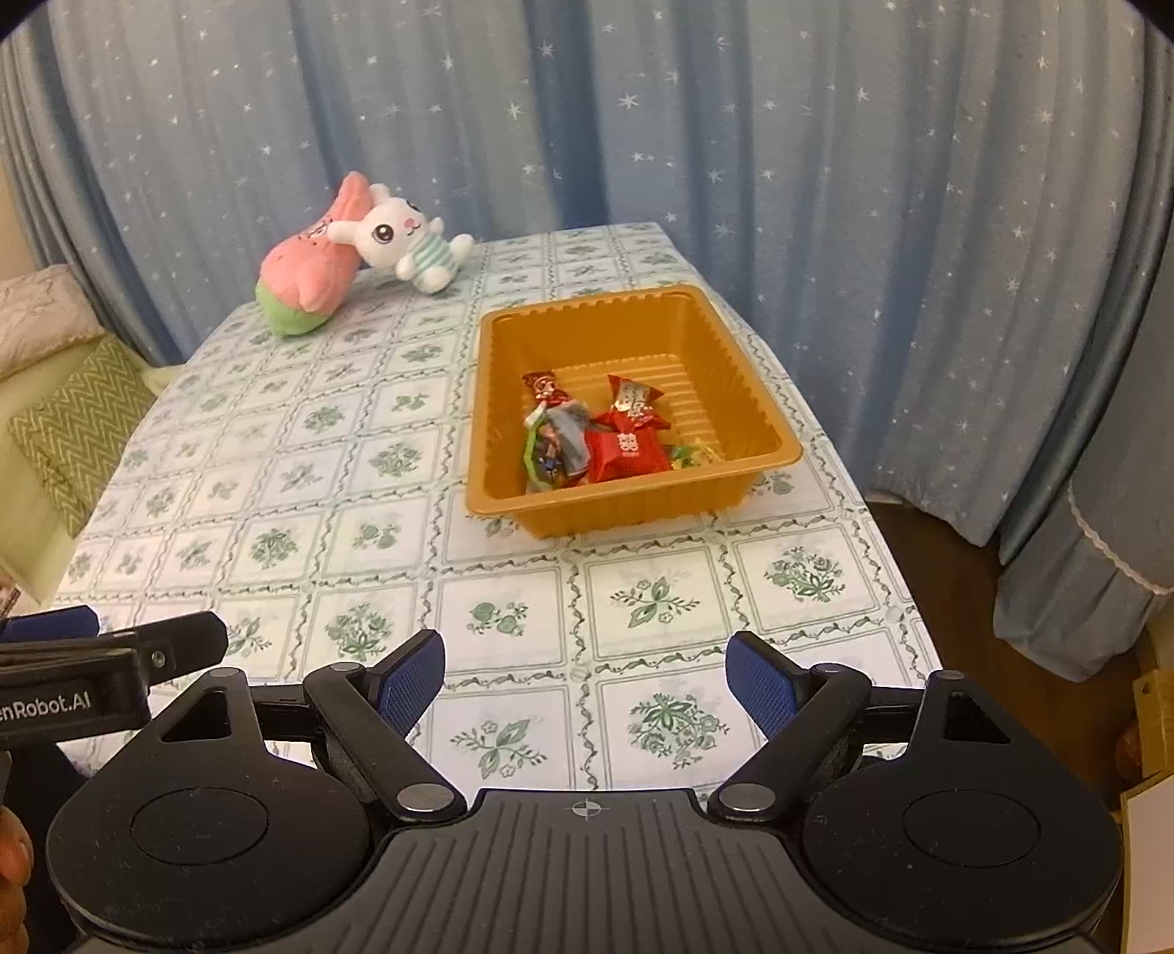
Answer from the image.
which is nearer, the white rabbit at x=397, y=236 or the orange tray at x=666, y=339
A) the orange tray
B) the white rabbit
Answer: A
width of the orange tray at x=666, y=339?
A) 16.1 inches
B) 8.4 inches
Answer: B
